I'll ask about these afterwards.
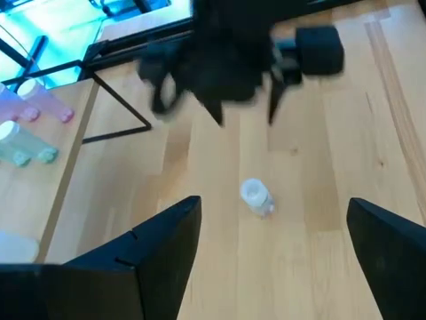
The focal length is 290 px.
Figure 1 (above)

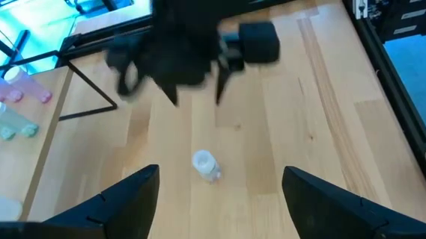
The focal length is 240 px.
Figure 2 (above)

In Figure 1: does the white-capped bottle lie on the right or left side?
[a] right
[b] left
[b]
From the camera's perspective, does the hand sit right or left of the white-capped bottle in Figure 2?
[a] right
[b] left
[a]
